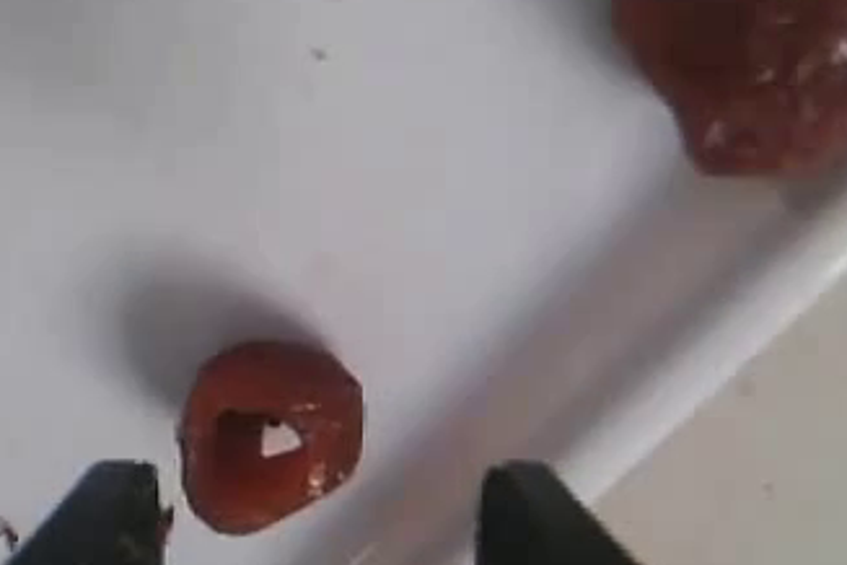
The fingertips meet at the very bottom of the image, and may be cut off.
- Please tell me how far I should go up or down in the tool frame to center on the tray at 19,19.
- Up: 1.5 in.
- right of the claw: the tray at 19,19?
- No.
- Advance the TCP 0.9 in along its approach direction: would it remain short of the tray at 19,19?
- Yes.
